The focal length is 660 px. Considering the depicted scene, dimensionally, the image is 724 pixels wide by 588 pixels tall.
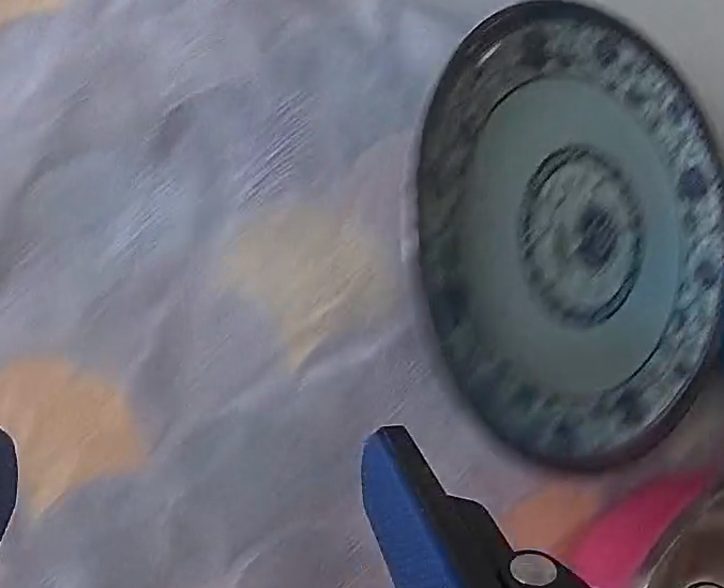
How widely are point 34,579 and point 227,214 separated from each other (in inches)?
4.72

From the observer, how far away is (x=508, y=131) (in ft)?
0.723

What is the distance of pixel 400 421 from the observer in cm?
20.0

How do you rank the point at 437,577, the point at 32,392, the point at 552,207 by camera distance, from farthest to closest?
the point at 552,207
the point at 32,392
the point at 437,577

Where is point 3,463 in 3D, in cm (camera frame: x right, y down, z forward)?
(-5.7, 2.9, 9.4)

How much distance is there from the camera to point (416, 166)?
20.6 cm

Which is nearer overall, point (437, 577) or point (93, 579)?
point (437, 577)

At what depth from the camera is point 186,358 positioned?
0.583ft

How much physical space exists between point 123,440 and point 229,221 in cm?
6.9

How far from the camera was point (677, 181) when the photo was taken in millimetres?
252

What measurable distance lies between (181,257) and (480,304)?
95 mm

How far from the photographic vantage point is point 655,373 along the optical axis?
0.238 metres

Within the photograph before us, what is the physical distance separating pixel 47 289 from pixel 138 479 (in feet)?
0.193

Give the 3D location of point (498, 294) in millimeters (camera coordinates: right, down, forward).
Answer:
(45, 0, 214)

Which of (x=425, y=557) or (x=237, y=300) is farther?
(x=237, y=300)

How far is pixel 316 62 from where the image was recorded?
19.8 cm

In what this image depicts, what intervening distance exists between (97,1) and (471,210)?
0.139 meters

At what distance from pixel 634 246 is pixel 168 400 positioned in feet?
0.584

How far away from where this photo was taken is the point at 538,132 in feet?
0.739

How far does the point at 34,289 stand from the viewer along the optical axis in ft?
0.537

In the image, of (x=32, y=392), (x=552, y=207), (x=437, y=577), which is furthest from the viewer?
(x=552, y=207)

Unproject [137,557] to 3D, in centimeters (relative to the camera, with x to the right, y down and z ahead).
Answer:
(-6.0, 7.6, 17.0)
